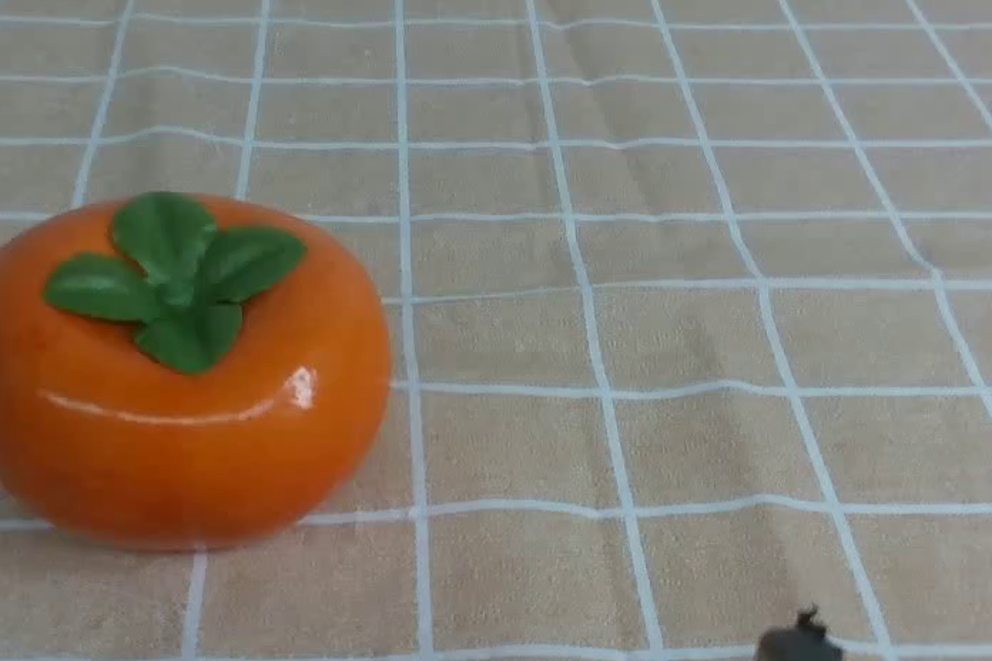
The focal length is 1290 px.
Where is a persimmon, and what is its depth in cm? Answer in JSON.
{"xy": [173, 366], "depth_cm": 24.9}
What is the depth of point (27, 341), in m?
0.251
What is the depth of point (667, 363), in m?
0.336
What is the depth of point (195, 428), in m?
0.248
